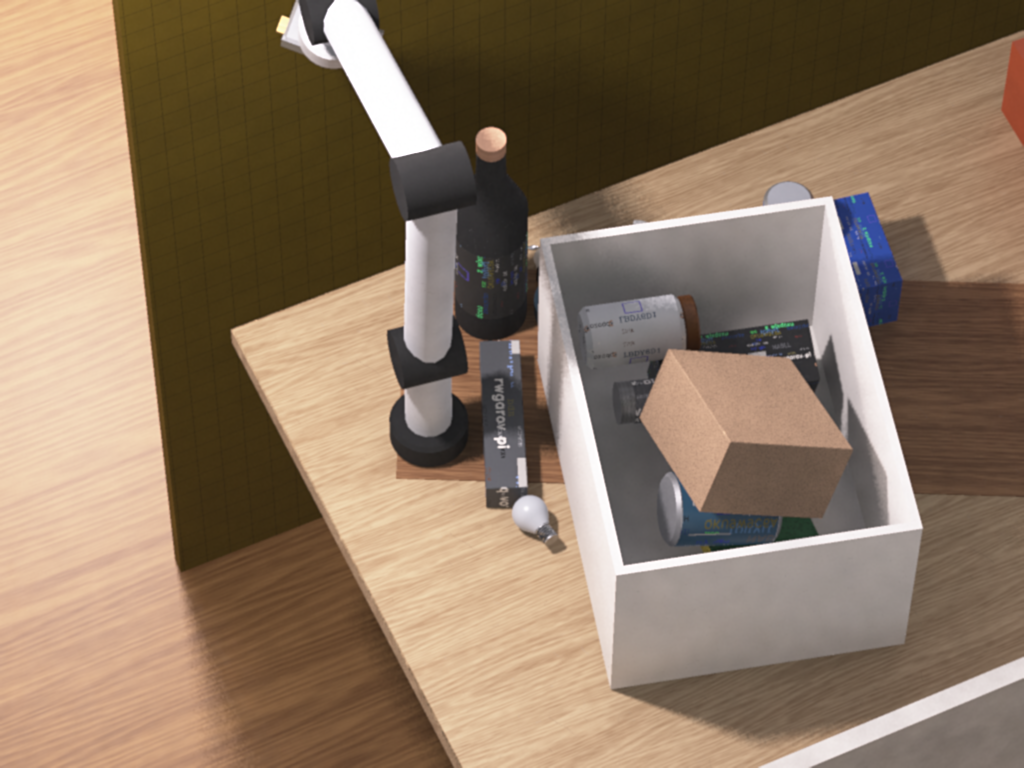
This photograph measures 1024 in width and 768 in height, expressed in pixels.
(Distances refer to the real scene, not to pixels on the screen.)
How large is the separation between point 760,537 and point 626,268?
0.317 metres

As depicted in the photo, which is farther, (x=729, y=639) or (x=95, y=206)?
(x=95, y=206)

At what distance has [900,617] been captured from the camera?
436.2 cm

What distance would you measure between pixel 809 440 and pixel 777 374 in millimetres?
112

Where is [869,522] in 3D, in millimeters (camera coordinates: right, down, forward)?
(362, 140, 4453)

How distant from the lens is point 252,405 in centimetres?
520.7

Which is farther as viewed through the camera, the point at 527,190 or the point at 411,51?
the point at 527,190

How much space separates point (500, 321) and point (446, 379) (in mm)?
171

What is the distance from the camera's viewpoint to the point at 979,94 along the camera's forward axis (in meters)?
4.793

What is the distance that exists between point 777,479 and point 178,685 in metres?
1.289

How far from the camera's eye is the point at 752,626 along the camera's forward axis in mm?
4323

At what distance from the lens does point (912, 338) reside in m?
4.612

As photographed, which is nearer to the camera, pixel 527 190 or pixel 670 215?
pixel 670 215

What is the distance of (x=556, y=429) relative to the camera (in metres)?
4.514

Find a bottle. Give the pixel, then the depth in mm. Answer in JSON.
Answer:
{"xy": [492, 248], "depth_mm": 4469}

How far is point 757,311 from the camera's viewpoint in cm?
457.6

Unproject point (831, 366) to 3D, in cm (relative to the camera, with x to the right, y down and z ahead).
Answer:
(33.0, -1.8, 453.8)

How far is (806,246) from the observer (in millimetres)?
4492
